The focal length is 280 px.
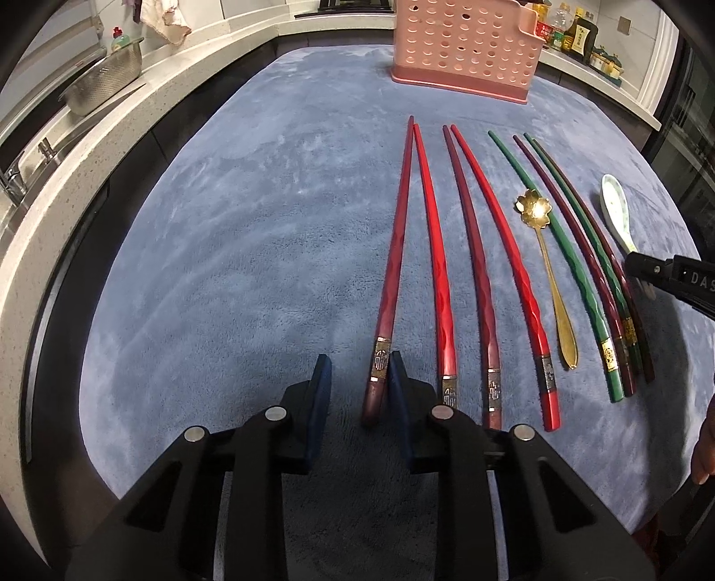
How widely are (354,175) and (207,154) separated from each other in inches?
5.82

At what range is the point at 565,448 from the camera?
9.3 cm

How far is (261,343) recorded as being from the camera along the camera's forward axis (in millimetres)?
125

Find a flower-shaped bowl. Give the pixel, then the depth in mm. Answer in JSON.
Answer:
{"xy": [534, 208], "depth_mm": 149}

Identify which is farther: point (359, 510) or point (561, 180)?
point (561, 180)

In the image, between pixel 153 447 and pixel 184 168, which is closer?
pixel 153 447

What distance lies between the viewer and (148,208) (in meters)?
0.179

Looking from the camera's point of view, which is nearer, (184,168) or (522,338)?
(522,338)

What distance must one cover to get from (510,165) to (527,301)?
126 millimetres

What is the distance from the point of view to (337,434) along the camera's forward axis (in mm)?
106

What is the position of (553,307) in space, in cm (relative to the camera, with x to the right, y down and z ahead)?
(11.2, 1.0, 12.8)

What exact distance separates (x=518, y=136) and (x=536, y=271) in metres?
0.166

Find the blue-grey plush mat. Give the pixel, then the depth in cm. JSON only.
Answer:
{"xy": [224, 246], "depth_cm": 15.2}

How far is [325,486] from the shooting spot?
0.096 m

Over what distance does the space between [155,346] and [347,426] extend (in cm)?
11.6

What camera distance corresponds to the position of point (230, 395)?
0.114 m

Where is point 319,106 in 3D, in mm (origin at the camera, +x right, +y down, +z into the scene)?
(-39, -183, 229)

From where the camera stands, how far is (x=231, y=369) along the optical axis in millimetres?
120

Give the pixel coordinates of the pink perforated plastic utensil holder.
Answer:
(465, 45)

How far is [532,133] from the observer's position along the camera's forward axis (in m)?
0.212

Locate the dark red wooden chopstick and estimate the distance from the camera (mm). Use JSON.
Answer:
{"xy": [396, 250], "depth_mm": 146}

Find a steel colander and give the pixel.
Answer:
(103, 81)
